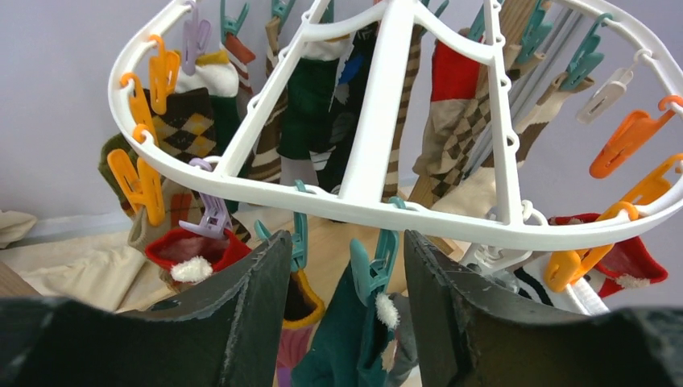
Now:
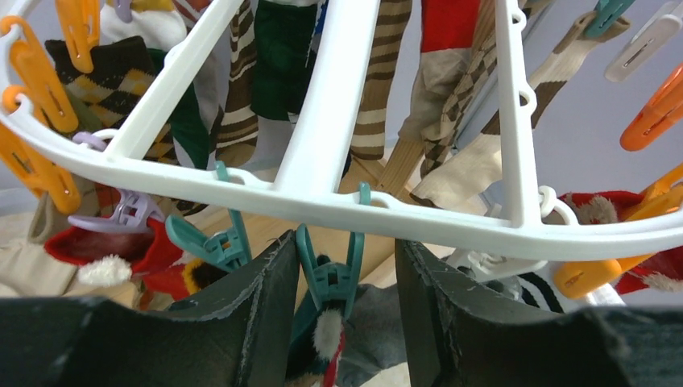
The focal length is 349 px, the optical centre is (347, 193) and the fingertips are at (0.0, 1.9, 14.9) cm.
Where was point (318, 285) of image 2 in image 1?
[368, 277]
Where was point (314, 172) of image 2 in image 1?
[365, 187]
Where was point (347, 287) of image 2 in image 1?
[385, 275]
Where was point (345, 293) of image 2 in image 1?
[385, 280]
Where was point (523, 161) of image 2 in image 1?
[507, 180]
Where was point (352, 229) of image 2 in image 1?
[393, 227]
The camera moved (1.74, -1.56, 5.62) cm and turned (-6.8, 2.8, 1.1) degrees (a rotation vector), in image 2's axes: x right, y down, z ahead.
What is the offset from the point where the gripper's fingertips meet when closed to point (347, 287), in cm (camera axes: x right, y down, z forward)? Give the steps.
In image 1: (385, 275)
Lens distortion: small
With the camera's turn undone = (385, 275) rotated by (6.8, -2.8, -1.1) degrees = (368, 231)
Disparity in y = 231 - 287 = -56 px
Pixels from centre = 231 - 193 = 38 px
Depth = (focal length * move down - pixels from centre * move ahead) / disparity = (349 * (-1.56) - 38 * 5.62) / (-56) = (-544.44 - 213.56) / (-56) = -758 / (-56) = 13.5 cm
Right of the camera = (x - centre x) * depth / focal length = (347 - 347) * 13.5 / 349 = 0.0 cm
Down from the camera = (y - centre y) * depth / focal length = (287 - 193) * 13.5 / 349 = 3.6 cm
From the fingertips = (right, down, depth) - fingertips = (0.0, 3.6, 13.5) - (0.0, 1.9, 14.9) = (0.0, 1.7, -1.4) cm
Between the fingers? yes
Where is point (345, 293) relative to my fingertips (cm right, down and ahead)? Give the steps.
In image 1: (385, 280)
Lens distortion: small
With the camera's turn undone = (385, 280) rotated by (6.8, -2.8, -1.1) degrees = (368, 236)
Disparity in y = 236 - 293 = -57 px
Pixels from centre = 236 - 193 = 43 px
Depth = (focal length * move down - pixels from centre * move ahead) / disparity = (349 * (-1.56) - 43 * 5.62) / (-57) = (-544.44 - 241.66) / (-57) = -786.1 / (-57) = 13.8 cm
Right of the camera = (x - centre x) * depth / focal length = (345 - 347) * 13.8 / 349 = -0.1 cm
Down from the camera = (y - centre y) * depth / focal length = (293 - 193) * 13.8 / 349 = 4.0 cm
From the fingertips = (right, down, depth) - fingertips = (-0.1, 4.0, 13.8) - (0.0, 1.9, 14.9) = (-0.1, 2.1, -1.1) cm
Between the fingers? yes
